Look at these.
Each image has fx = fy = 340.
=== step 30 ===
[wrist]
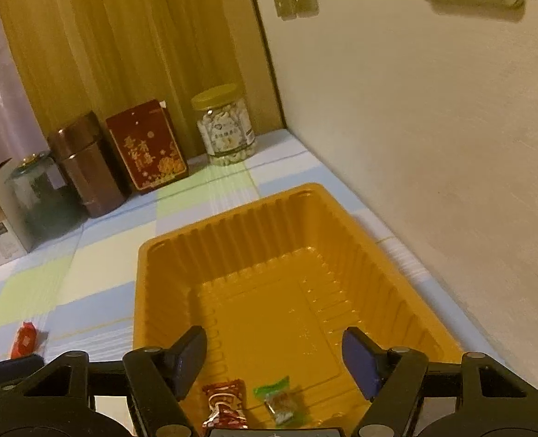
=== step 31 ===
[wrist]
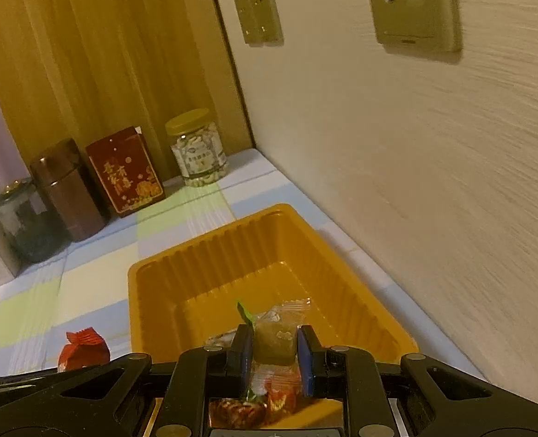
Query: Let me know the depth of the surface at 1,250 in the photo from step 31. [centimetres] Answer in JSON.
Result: {"estimate_cm": 56.1}
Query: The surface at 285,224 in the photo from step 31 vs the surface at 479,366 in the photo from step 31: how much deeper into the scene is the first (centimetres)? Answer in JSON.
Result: {"estimate_cm": 16.6}
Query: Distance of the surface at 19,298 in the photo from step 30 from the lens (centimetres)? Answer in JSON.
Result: {"estimate_cm": 46.5}
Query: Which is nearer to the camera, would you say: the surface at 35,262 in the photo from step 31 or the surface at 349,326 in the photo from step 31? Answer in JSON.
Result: {"estimate": "surface at 349,326 in the photo from step 31"}
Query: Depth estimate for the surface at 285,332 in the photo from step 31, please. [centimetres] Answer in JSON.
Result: {"estimate_cm": 12.6}
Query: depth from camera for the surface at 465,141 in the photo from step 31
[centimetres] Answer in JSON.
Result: {"estimate_cm": 19.8}
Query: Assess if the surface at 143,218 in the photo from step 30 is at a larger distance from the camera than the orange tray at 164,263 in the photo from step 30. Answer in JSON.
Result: {"estimate": true}
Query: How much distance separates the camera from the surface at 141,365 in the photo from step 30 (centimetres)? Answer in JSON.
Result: {"estimate_cm": 8.0}
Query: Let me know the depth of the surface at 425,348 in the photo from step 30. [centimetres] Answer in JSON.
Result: {"estimate_cm": 19.7}
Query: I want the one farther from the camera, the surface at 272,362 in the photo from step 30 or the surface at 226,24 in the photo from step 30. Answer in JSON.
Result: {"estimate": "surface at 226,24 in the photo from step 30"}
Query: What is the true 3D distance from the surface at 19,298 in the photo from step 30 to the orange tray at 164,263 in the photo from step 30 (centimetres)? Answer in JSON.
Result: {"estimate_cm": 33.7}
